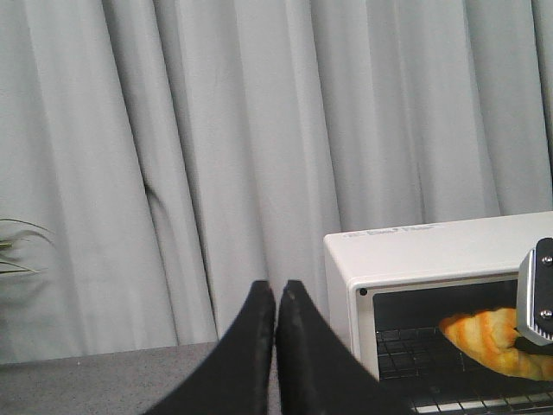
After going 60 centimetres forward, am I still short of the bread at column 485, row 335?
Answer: nope
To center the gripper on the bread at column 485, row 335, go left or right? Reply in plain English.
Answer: Measured against the claw, the bread at column 485, row 335 lies right.
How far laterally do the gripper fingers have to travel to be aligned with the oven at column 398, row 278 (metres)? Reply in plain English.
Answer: Laterally, the oven at column 398, row 278 lies away from the gripper tips by 0.130 metres right.
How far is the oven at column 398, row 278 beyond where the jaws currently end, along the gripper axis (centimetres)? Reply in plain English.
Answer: The oven at column 398, row 278 lies ahead of the gripper tips, along the gripper axis, by 28.2 centimetres.
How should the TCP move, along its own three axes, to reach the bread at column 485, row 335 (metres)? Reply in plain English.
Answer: In the gripper's frame, the offset from the fingertips to the bread at column 485, row 335 is 0.217 metres right, 0.220 metres down and 0.259 metres forward.
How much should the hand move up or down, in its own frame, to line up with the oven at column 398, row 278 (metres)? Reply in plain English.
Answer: The gripper's vertical error to the oven at column 398, row 278, expressed in its own frame, is 0.168 metres down.
